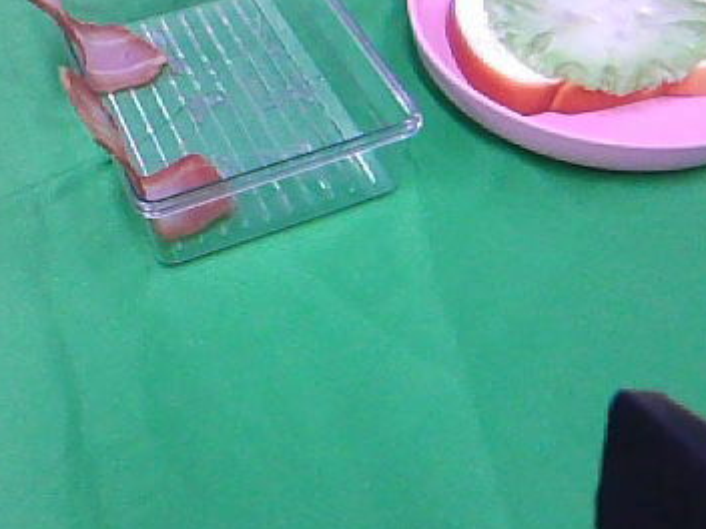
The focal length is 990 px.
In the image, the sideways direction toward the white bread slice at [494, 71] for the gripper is right.
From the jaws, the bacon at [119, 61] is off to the left as seen in the photo.
